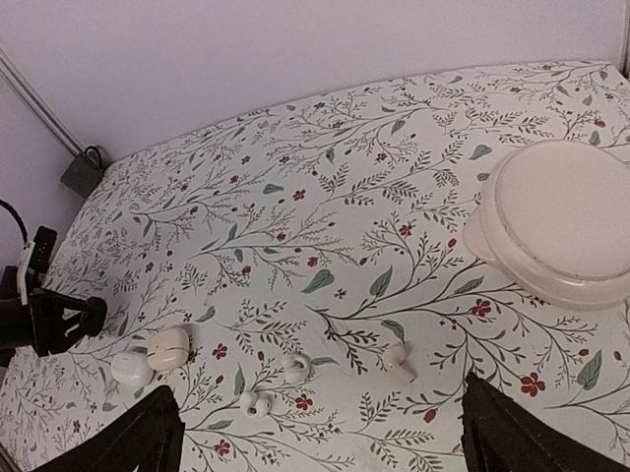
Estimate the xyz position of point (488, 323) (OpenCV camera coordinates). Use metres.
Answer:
(0.135, 0.070, 0.234)

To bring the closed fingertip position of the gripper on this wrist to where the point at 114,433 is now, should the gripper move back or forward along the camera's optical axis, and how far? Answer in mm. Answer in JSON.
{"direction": "back", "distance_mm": 31}

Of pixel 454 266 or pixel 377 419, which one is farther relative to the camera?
pixel 454 266

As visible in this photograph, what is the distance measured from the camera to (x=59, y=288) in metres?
0.512

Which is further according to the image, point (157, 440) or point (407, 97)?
point (407, 97)

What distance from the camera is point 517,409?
68 mm

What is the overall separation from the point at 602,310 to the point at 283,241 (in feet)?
1.047

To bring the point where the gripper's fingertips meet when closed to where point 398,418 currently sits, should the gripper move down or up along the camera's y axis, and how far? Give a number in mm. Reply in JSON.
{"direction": "down", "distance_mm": 84}

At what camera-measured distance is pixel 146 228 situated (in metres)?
0.495

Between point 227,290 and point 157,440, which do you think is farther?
point 227,290

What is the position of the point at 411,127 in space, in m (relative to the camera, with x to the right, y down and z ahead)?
(0.121, -0.135, 0.400)

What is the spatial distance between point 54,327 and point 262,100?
486 mm

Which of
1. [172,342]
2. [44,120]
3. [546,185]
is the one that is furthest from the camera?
[44,120]

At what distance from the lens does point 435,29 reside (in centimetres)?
40.7

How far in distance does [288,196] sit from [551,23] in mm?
467

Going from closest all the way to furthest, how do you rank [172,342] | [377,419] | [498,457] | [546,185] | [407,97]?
[498,457], [377,419], [546,185], [172,342], [407,97]

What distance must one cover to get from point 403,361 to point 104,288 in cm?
44.7

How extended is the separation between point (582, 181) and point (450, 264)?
0.150 metres

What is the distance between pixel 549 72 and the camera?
372 millimetres

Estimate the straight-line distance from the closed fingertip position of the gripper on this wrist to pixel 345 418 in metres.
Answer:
0.167

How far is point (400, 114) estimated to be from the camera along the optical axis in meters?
0.425

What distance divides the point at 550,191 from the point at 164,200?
53.5 cm

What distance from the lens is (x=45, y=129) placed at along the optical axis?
634mm

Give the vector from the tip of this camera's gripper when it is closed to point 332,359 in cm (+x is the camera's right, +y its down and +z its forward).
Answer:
(1.2, 5.2, 17.3)

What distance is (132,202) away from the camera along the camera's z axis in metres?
0.569

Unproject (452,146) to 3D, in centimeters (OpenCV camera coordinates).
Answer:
(15.6, -10.1, 35.6)

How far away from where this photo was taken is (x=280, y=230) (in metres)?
0.377
